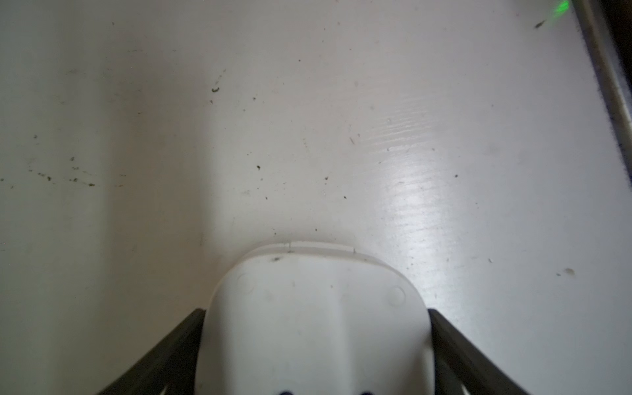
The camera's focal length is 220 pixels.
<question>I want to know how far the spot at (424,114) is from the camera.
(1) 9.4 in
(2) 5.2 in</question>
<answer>2</answer>
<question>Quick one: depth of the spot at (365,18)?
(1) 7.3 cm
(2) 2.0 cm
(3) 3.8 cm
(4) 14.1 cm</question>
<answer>4</answer>
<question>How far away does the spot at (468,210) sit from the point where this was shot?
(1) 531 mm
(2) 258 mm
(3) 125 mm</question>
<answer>3</answer>
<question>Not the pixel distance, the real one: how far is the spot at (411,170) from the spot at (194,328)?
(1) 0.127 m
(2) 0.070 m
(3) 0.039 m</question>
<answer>1</answer>
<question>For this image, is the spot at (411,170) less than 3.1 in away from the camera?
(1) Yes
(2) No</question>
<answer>2</answer>
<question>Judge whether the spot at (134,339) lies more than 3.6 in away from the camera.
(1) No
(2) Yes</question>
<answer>2</answer>
